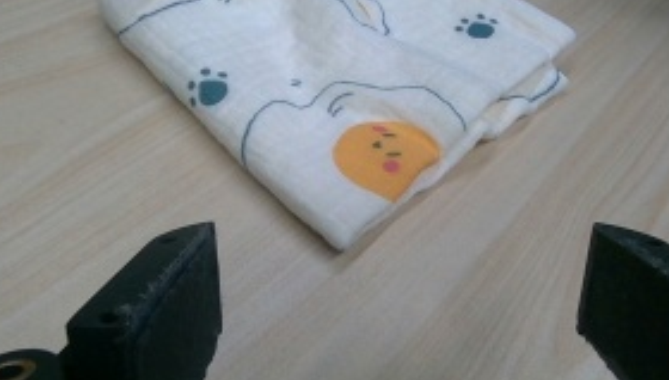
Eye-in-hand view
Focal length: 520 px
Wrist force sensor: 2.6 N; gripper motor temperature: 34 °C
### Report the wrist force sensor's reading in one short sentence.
The wrist force sensor reads 2.6 N.

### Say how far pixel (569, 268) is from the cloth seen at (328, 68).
About 10.9 cm, straight-line.

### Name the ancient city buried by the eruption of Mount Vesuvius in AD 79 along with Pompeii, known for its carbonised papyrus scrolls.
Herculaneum

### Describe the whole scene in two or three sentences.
A folded white cloth with dark line drawings, blue-green paw prints and an orange cartoon face lies on a pale wood-grain surface. Two black gripper fingers reach in from the lower left and lower right, with open space between them.

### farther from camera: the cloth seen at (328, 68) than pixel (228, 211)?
yes

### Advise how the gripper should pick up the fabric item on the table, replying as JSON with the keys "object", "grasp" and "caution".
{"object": "folded cloth", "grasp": "pinch the layers together near the closest corner", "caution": "lift slowly so that it does not unfold"}

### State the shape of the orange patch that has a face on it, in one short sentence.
The orange patch is rounded, roughly like an oval.

